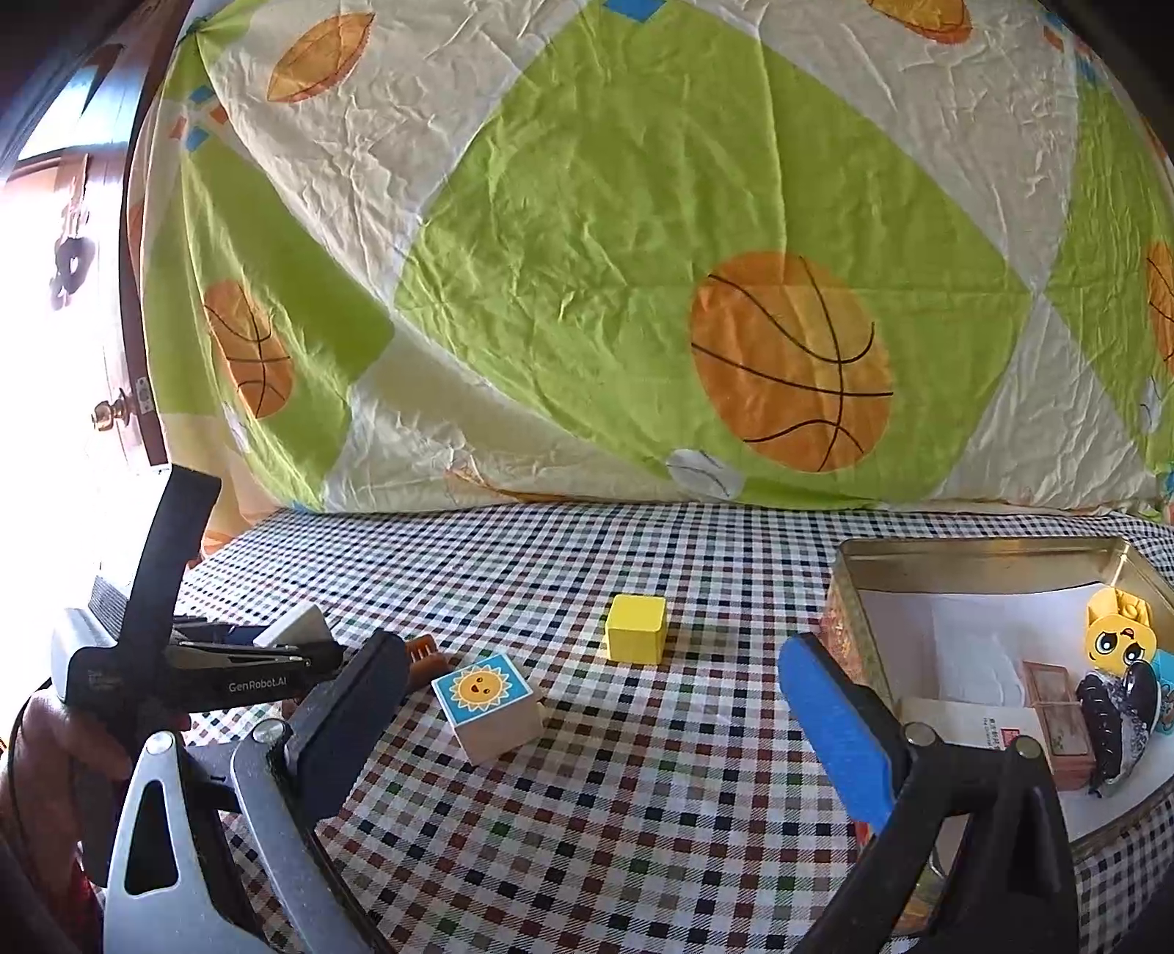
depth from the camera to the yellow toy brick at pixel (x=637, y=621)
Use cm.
The camera is 22.5 centimetres from the yellow toy brick at pixel (x=637, y=621).

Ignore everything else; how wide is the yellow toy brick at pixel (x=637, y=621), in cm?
I'd estimate 3.1 centimetres.

